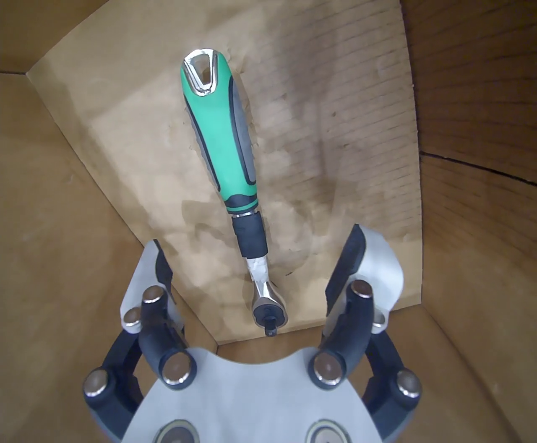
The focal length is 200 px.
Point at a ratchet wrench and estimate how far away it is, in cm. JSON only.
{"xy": [226, 168], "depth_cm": 11.9}
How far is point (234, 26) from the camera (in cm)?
10.2
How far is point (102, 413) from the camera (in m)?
0.06
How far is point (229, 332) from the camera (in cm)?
23.1
